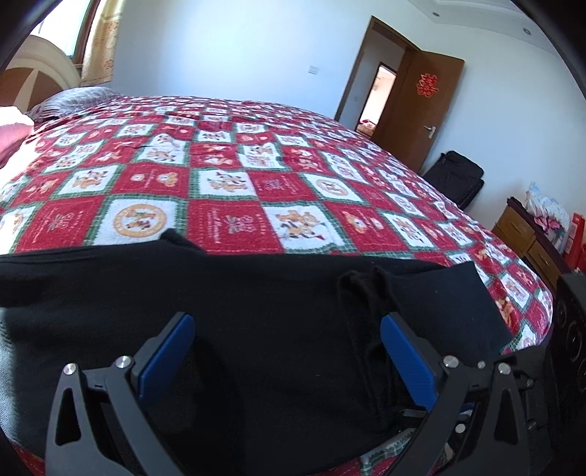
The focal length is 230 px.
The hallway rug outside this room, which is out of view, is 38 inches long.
(1) In this picture, how far from the camera is the red checked bedspread @ column 227, row 190, in inches? Number only.
Solution: 10.4
(2) I need to know: is pixel column 475, row 298 over 13 inches from the camera?
Solution: no
(3) Estimate the distance between the camera and pixel column 360, row 305. [inches] Number only.
Solution: 6.2
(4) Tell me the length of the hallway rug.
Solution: The hallway rug is 38 inches long.
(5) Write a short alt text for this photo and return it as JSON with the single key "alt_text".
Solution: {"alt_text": "A dark garment laid on a bed with a red patterned cover, with blue-padded gripper fingers in the foreground."}
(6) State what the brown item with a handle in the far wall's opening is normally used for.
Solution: A door is normally used to close off or give access to a room.
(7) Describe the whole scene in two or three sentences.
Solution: A dark piece of clothing lies spread across a bed with a red, white and green patterned cover. Black gripper parts with blue pads reach in from the bottom of the view. Behind the bed are pale walls, an open brown door and a black bag, with a wooden cabinet on the right.
(8) I need to know which of pixel column 356, row 368 and pixel column 154, row 221 is farther from the camera.
Solution: pixel column 154, row 221
